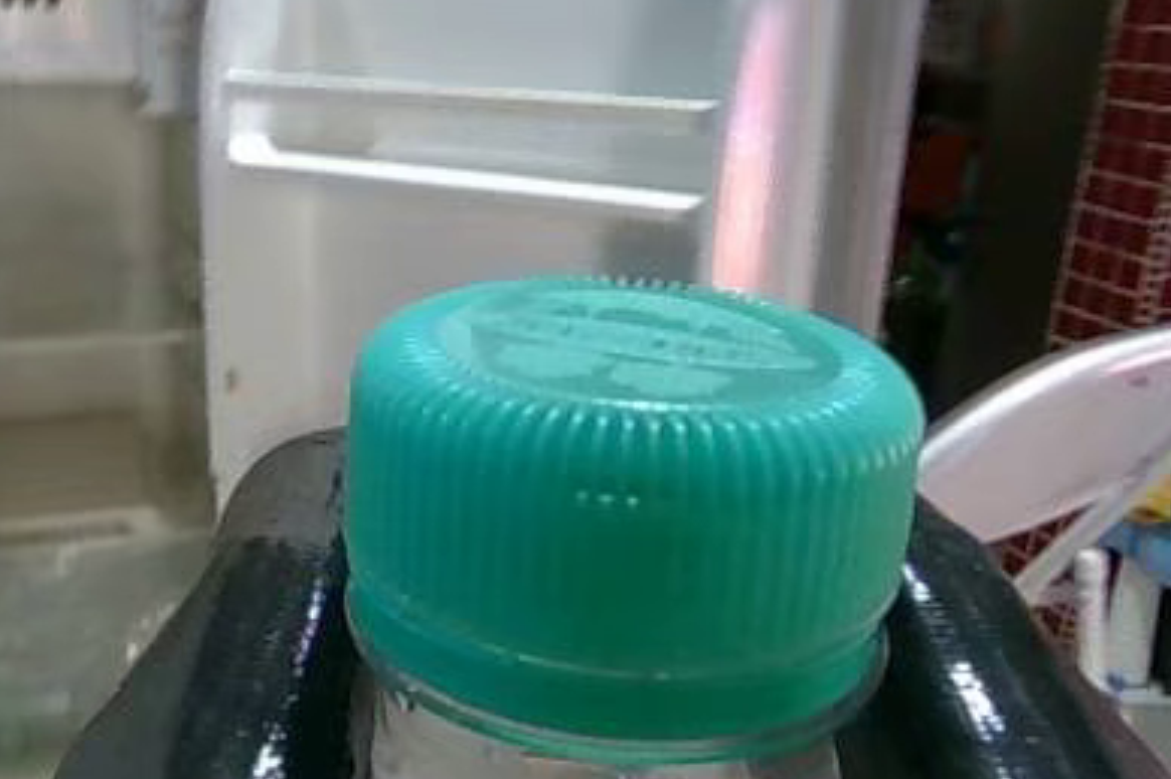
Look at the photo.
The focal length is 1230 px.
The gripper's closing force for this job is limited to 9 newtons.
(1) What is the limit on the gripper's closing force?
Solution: 9 newtons
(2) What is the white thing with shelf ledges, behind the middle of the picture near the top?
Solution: An open fridge door
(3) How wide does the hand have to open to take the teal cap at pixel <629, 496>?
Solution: 0.031 m
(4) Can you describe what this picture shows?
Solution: A bottle with a ridged green-blue cap is seen up close between shiny black gripper fingers, with an open white fridge and some red tiles blurred behind it.
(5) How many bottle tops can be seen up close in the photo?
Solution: Just one
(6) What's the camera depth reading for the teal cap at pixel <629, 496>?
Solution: 0.059 m
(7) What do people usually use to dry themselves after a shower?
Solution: A towel
